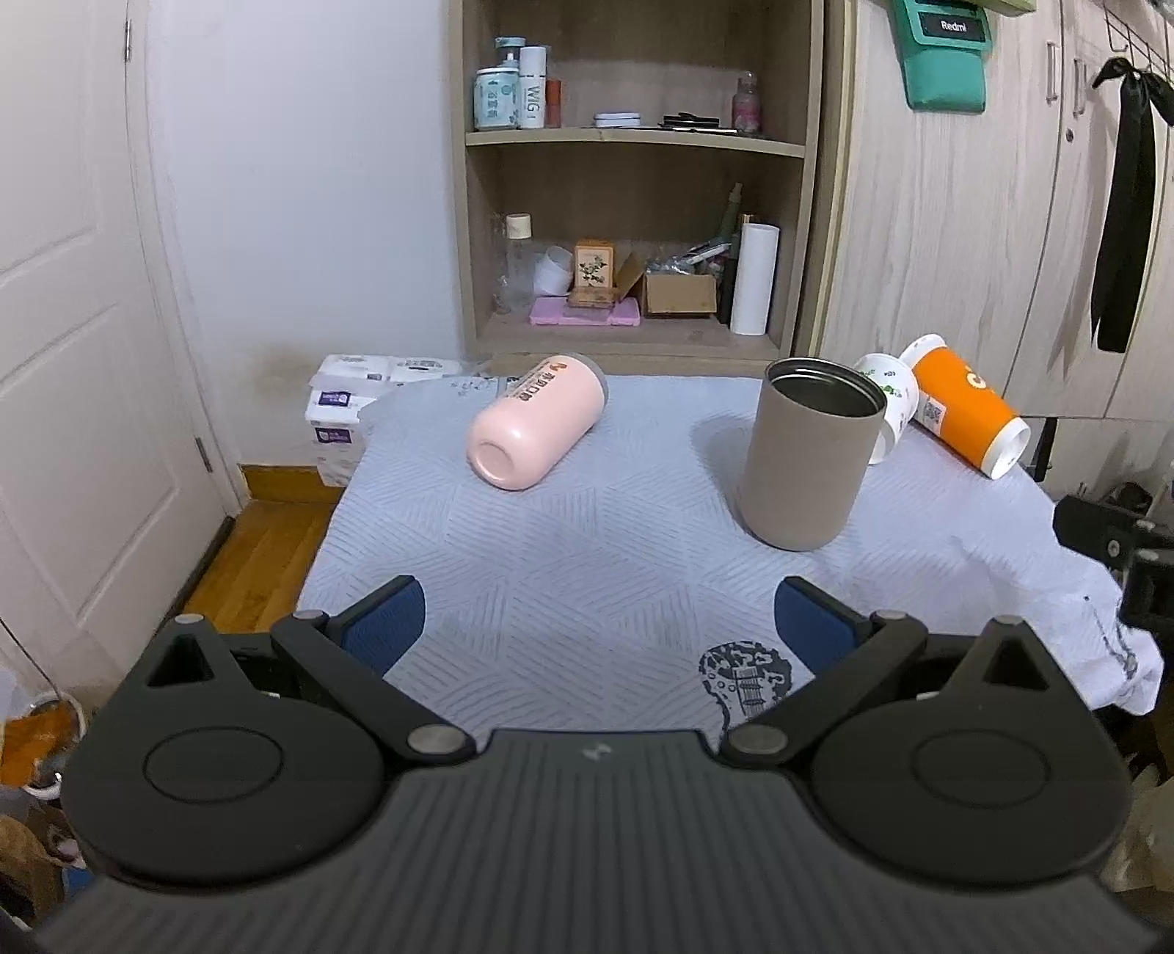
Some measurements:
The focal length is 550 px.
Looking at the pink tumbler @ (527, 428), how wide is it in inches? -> 2.3
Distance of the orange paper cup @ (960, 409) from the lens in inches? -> 16.1
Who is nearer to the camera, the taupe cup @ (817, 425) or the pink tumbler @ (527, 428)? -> taupe cup
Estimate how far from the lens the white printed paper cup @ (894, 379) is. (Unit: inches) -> 16.3
